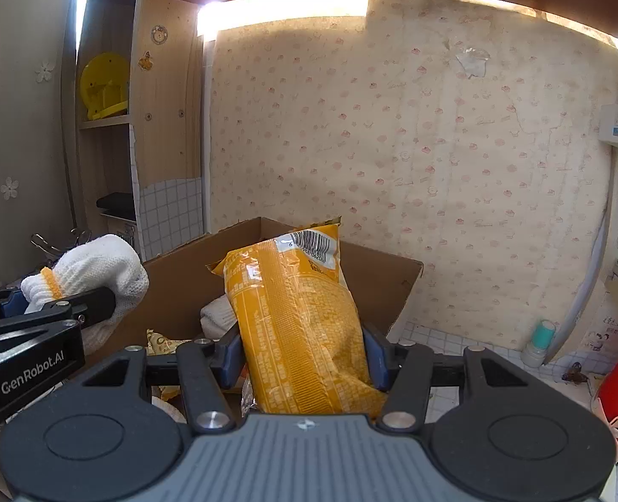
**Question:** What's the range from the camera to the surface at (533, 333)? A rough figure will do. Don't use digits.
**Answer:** thirty-five centimetres

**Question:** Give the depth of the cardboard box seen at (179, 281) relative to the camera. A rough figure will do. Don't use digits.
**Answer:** thirty-one centimetres

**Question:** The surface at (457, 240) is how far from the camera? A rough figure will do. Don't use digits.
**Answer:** thirty-six centimetres

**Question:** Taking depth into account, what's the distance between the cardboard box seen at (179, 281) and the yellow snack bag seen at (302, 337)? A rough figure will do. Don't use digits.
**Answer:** twenty-four centimetres

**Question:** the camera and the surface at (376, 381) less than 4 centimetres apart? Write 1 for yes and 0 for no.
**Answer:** 0

